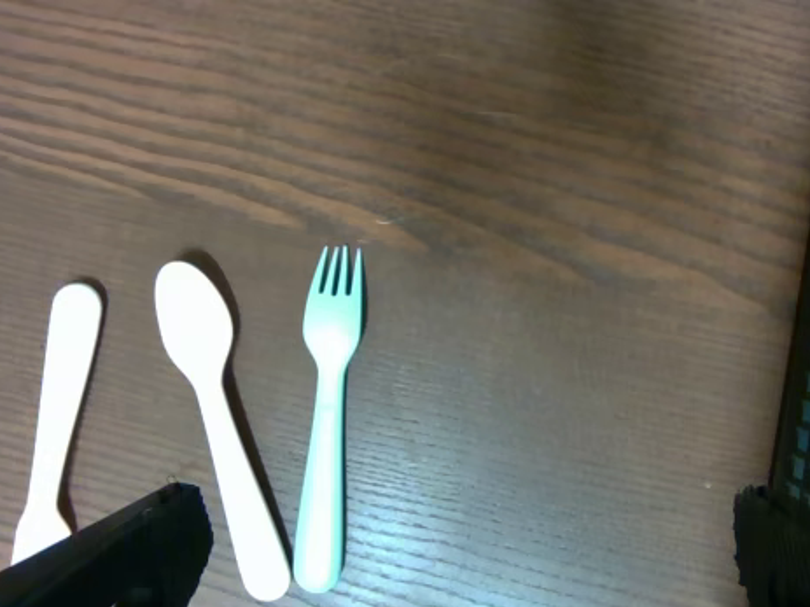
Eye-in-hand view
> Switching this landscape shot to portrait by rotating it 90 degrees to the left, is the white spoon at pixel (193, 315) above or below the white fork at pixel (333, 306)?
below
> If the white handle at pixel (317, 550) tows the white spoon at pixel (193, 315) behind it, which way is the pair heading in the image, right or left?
right
